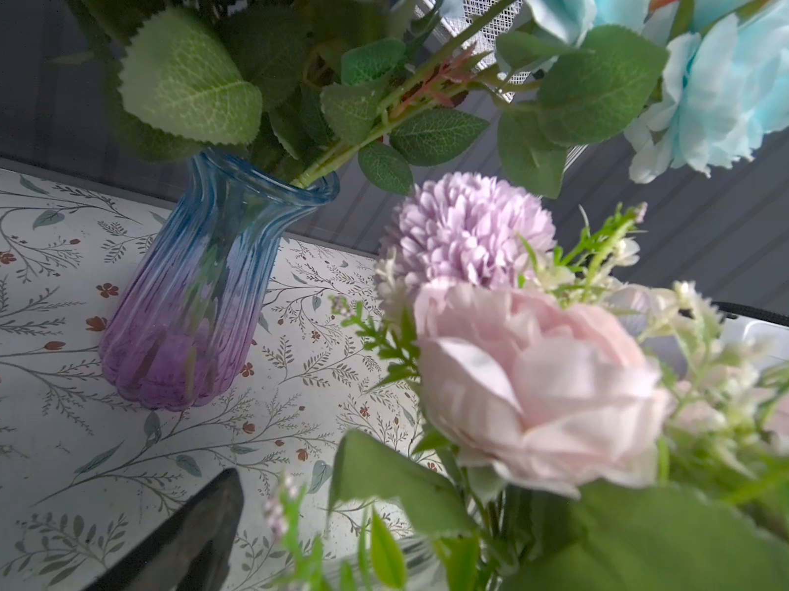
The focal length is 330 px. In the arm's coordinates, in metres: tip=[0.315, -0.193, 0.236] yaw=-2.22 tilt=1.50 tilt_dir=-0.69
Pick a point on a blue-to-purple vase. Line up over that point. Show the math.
Blue-to-purple vase: at (179, 333)
Where the gripper would land: (402, 487)
Gap right in the image ≈ -0.103 m
Gap up in the image ≈ 0.140 m
Image right, in the arm's axes = (cos(yaw), sin(yaw)) = (cos(-2.22), sin(-2.22)) = (-0.605, -0.797)
Image up, in the arm's axes = (-sin(yaw), cos(yaw)) = (0.797, -0.605)
Move = gap right × image right + gap up × image up = -0.103 × (-0.605, -0.797) + 0.140 × (0.797, -0.605) = (0.174, -0.003) m
Goal = tip + move = (0.315, -0.193) + (0.174, -0.003) = (0.489, -0.196) m
Distance to move = √(0.174² + (-0.003)²) = 0.174 m
Lined up before the move (within 0.02 m)? 0.174 ≥ 0.02, so no
